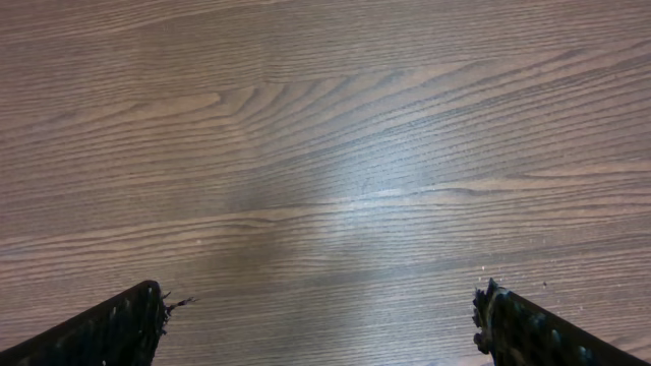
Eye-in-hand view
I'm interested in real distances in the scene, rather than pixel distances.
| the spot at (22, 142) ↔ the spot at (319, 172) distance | 29.9 centimeters |
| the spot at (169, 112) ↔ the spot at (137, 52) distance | 7.3 centimeters |
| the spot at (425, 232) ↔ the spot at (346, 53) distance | 19.5 centimeters |
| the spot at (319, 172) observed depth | 32.3 centimeters |
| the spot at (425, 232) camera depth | 31.7 centimeters |
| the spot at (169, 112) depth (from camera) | 33.0 centimeters |
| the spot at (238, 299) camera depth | 31.2 centimeters |
